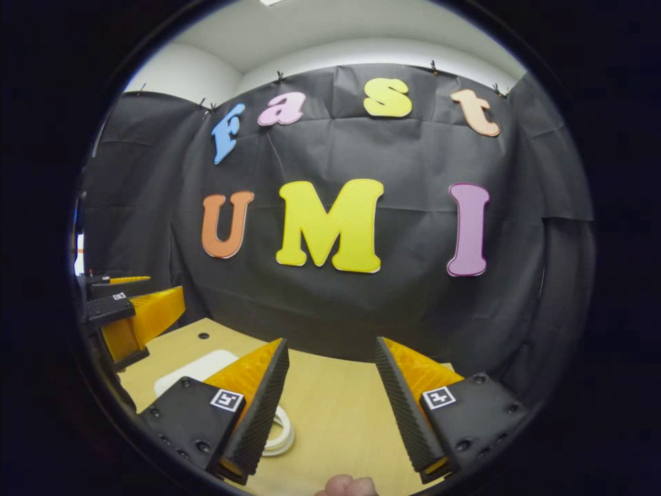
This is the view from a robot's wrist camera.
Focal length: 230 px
farther from camera: point <326, 200> or point <446, 225>?

point <326, 200>

depth of point <410, 256>
[metres] Leave out the unit.

0.655

Distance from camera to point <368, 218>: does it exceed 0.3 meters?

Yes.

Now find how far point <410, 256> is from point <326, 200>. [metres] Leave out the unit.

0.336

How far back from the lens is point <455, 180> in metres? Leave out the unit.

0.619

Looking at this photo, what's the depth of point <454, 203> in metres? Leave out the unit.

0.619

distance from point <455, 180> to point <454, 203> in metres? Leave out the unit.

0.089

